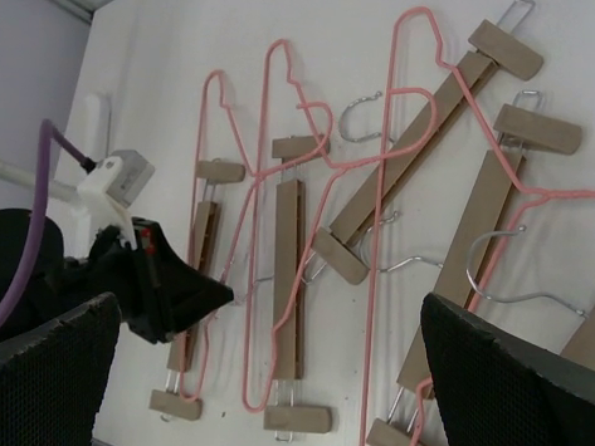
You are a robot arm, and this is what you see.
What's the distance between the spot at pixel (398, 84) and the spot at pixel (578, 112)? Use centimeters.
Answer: Roughly 15.4 centimeters
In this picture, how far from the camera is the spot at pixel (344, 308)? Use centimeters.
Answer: Roughly 42.6 centimeters
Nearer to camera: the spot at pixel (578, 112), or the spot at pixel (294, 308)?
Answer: The spot at pixel (578, 112)
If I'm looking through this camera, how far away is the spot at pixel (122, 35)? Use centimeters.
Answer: Roughly 82.3 centimeters
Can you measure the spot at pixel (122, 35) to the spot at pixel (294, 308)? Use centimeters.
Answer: Roughly 62.2 centimeters
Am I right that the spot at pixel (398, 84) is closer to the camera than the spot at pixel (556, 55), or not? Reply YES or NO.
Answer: NO
